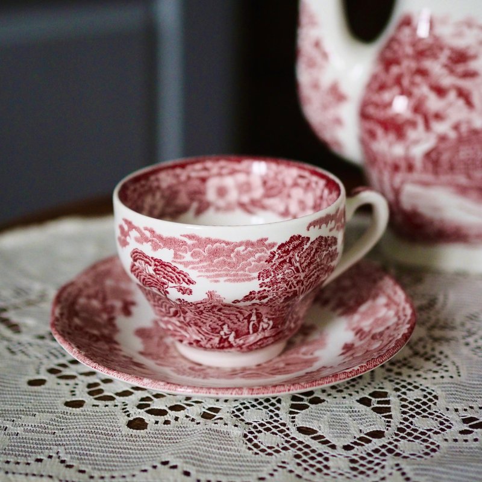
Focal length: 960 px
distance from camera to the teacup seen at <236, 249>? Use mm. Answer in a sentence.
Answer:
In this image, the depth of the teacup seen at <236, 249> is roughly 337 mm.
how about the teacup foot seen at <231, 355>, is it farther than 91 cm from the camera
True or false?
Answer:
false
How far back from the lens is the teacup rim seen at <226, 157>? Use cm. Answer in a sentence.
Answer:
From the viewpoint of this photo, the teacup rim seen at <226, 157> is 41.9 cm away.
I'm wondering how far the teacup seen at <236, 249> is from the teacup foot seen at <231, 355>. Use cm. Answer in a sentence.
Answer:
As the crow flies, the teacup foot seen at <231, 355> to the teacup seen at <236, 249> is 5.3 cm.
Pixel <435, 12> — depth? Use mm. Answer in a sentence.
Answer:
Relative to the camera, pixel <435, 12> sits at a depth of 419 mm.
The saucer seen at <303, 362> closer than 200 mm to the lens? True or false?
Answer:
false
